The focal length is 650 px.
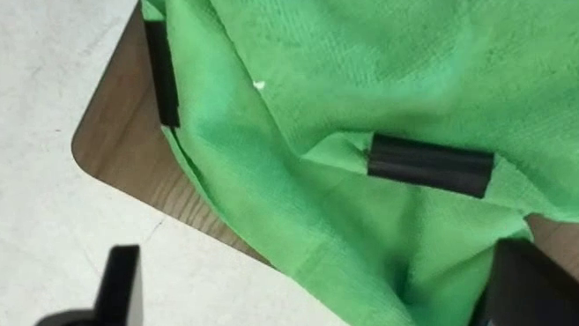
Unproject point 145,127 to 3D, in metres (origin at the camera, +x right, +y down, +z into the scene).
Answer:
(-0.069, -0.017, 0.304)

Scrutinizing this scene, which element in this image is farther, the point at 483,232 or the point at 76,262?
the point at 76,262

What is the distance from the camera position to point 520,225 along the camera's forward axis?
296 millimetres

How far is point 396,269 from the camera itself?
1.032 feet

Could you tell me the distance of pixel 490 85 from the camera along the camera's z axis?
0.261 metres

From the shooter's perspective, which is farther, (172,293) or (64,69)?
(172,293)

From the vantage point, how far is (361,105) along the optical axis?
0.882ft

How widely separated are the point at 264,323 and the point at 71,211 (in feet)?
1.408

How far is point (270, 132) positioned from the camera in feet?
0.938

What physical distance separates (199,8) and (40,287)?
114.9 cm

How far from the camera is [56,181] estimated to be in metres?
1.127

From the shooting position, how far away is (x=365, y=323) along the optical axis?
0.961ft

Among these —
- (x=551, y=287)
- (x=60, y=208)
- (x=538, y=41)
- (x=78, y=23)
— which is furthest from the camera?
(x=60, y=208)

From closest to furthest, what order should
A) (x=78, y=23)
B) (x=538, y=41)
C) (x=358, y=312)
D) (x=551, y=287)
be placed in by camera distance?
(x=551, y=287) < (x=538, y=41) < (x=358, y=312) < (x=78, y=23)

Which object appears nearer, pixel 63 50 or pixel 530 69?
pixel 530 69

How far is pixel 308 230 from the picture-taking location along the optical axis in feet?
0.933

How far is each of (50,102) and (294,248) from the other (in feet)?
2.882

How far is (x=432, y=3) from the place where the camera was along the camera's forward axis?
0.247m

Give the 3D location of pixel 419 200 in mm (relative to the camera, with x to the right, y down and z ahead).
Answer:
(58, 17, 300)

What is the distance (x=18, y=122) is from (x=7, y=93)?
0.176ft

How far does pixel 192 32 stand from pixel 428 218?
13.5 cm

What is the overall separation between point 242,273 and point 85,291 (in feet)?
1.079

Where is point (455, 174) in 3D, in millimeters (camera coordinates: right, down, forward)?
(66, 5, 270)
